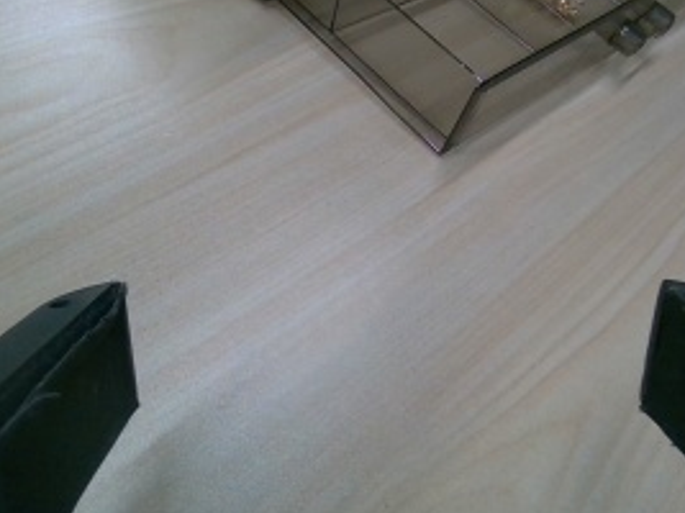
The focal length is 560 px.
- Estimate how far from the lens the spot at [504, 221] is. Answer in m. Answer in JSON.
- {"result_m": 0.181}
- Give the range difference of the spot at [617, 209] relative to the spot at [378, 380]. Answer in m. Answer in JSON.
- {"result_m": 0.050}
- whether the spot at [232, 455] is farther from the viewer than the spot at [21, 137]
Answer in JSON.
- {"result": false}
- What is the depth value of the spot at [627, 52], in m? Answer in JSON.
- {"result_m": 0.225}
